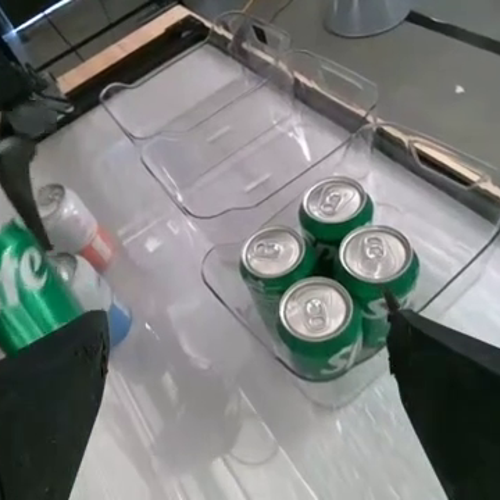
Q: Would pulling the green can at [21, 299] toward the silver-topped can at [378, 264] mean dragging it to the right in the image?
[a] yes [b] no
A: a
Q: If this photo were flipped top-to-bottom, which side of the green can at [21, 299] would the silver-topped can at [378, 264] be on: left or right?
[a] right [b] left
A: a
